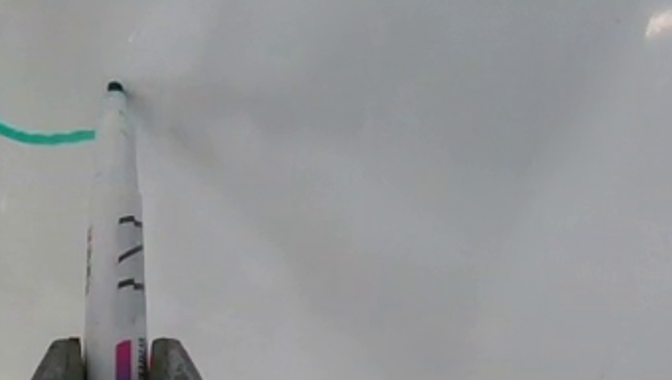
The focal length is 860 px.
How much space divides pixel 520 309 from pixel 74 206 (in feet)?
0.375

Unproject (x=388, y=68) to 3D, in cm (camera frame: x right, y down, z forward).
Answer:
(0.9, -2.4, 17.9)

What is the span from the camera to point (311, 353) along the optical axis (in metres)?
0.240

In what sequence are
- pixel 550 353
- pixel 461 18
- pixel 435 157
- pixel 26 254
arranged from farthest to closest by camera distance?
pixel 550 353
pixel 26 254
pixel 435 157
pixel 461 18

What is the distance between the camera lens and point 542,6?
0.171 metres

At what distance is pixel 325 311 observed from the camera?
9.00 inches

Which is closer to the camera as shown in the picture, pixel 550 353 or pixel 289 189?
pixel 289 189

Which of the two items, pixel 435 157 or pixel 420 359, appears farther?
pixel 420 359

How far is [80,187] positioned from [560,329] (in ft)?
0.416

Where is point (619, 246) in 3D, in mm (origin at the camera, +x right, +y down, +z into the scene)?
(63, 13, 212)

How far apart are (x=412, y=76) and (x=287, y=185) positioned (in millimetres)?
39

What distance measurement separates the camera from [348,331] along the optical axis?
9.22 inches

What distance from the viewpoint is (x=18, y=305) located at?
22.8 cm

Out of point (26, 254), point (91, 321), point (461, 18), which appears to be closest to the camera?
point (91, 321)

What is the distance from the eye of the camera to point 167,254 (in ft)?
0.703

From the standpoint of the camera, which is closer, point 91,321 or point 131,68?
point 91,321

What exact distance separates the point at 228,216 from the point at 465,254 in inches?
2.25

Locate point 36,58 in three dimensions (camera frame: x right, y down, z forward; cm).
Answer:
(-6.3, -2.8, 17.5)

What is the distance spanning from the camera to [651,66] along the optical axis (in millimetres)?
180

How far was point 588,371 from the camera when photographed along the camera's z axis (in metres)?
0.243

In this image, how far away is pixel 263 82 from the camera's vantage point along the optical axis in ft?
0.590

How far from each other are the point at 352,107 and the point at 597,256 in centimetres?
7.2

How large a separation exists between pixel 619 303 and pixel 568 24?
0.271 ft
